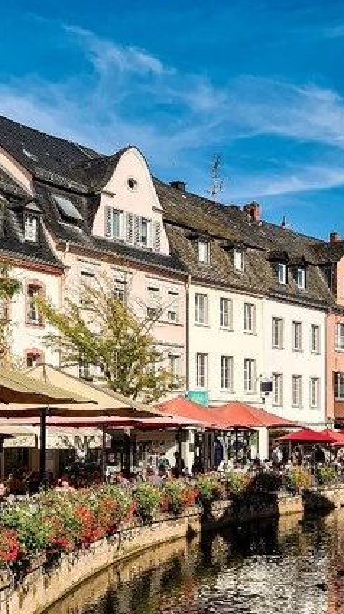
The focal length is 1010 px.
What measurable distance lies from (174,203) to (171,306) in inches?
310

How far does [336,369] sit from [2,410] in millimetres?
39008

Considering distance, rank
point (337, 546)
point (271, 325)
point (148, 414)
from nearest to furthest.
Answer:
point (148, 414) → point (337, 546) → point (271, 325)

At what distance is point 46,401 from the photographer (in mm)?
17502

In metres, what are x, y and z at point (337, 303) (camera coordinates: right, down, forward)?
(9.87, -0.22, 60.11)

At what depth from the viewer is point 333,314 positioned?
5939 centimetres

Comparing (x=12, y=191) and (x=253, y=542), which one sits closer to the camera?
(x=253, y=542)

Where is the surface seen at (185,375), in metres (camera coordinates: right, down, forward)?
(0.63, 3.14, 46.27)

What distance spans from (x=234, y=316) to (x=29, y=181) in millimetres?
14515

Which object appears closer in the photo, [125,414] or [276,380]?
[125,414]

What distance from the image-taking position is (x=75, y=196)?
1719 inches

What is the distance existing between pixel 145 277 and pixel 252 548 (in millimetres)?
16686

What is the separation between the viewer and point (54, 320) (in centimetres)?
3595

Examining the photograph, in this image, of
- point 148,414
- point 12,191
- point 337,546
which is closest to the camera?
point 148,414

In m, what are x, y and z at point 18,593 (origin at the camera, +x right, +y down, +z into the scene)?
(-2.67, 4.94, 17.45)

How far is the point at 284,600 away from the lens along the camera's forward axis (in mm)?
21722

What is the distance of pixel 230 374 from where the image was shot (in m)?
50.1

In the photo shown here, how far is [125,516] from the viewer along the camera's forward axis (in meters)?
27.0

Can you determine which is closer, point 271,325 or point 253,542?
point 253,542

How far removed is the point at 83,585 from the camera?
2313 cm

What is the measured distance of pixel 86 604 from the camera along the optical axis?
2104 centimetres

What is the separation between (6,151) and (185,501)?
15.9 m

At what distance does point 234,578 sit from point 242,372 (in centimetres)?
2640
